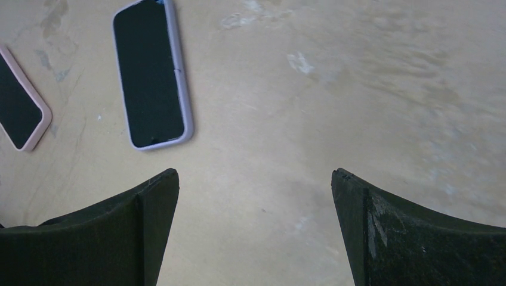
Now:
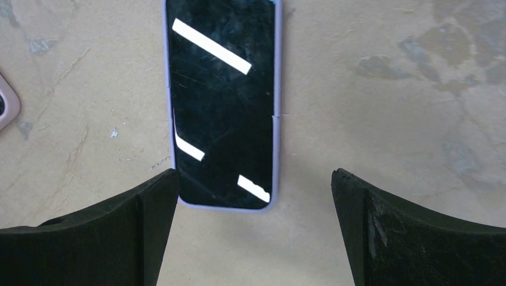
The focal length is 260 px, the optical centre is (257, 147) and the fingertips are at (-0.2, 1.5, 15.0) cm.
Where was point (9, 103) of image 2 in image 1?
[45, 113]
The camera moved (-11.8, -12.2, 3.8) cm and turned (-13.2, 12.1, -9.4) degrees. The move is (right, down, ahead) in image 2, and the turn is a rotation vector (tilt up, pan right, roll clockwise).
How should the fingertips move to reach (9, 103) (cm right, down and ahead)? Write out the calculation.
Match in image 1: (45, 113)
Lens distortion: small
Corrected for the turn = (45, 113) rotated by (13.2, -12.1, 9.4) degrees = (-77, -21)
Disparity in y = -21 − 103 = -124 px
Pixels from centre = -21 − 147 = -168 px
Depth = (focal length × move down − pixels from centre × move ahead) ÷ disparity = (260 × (-12.2) − (-168) × 3.8) ÷ (-124) = (-3172 − (-638.4)) ÷ (-124) = -2533.6 ÷ (-124) = 20.4 cm
Right of the camera ≈ -19.8 cm
Down from the camera ≈ -3.5 cm
Offset = (right, down, depth) − fingertips = (-19.8, -3.5, 20.4) − (-0.2, 1.5, 15.0) = (-19.6, -5.0, 5.4) cm
Between the fingers? no
